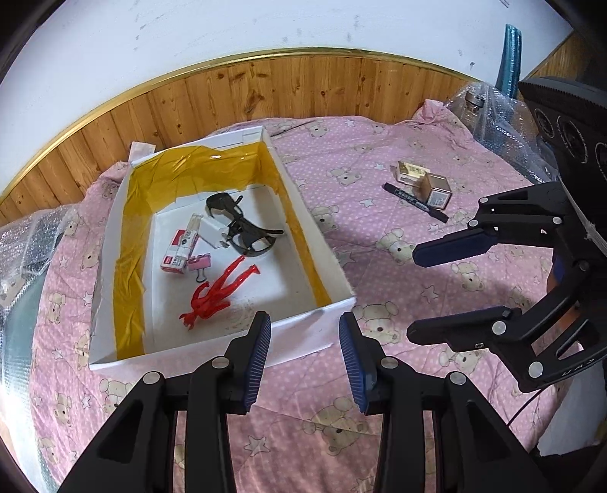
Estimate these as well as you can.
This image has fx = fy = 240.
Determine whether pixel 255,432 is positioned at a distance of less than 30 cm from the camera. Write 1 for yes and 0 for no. 1
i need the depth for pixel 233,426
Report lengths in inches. 7.4 in
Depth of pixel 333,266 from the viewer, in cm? 17.7 cm
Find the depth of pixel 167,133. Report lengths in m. 0.425 m
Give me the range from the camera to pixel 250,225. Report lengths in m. 0.325 m
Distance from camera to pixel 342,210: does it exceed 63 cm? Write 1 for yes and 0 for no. 0
